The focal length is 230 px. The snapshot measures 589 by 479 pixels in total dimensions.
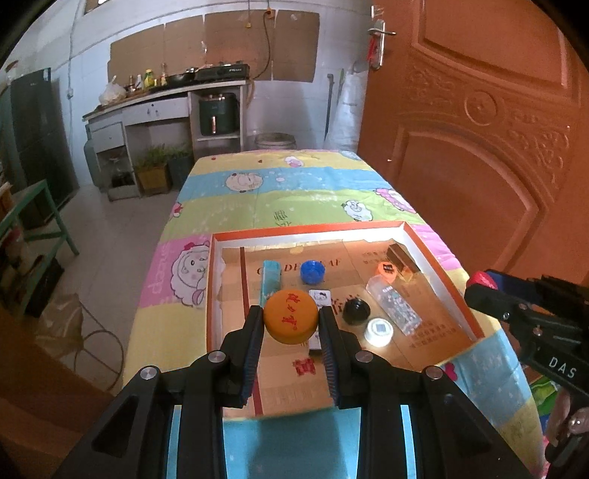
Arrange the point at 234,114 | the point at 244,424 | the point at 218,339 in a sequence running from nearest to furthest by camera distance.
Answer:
1. the point at 244,424
2. the point at 218,339
3. the point at 234,114

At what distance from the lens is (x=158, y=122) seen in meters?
1.382

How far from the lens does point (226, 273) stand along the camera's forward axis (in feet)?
0.933

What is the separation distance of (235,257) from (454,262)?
1.180ft

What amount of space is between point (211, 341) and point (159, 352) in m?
0.069

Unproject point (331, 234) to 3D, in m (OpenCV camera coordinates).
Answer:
(0.053, -0.007, 0.336)

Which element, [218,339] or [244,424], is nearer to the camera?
[244,424]

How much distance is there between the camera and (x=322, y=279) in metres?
0.281

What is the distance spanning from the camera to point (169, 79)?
108.7 centimetres

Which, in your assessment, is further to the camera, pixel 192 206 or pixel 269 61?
pixel 269 61

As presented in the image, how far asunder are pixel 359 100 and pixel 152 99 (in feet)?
4.175

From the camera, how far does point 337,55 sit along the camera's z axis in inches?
56.25

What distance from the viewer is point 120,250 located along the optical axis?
1061 millimetres

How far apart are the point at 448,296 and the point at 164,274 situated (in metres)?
0.389

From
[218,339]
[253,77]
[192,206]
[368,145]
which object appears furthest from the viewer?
[253,77]

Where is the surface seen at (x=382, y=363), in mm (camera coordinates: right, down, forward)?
(32, 45, 71)

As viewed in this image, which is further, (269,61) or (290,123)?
(290,123)

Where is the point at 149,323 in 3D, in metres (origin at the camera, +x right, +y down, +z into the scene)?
(-0.171, 0.096, 0.220)

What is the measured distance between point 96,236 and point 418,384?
1.728 m

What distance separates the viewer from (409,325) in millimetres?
215

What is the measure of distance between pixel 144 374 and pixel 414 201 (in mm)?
745

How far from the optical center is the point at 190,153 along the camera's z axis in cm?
142.4

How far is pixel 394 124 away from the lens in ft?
2.023
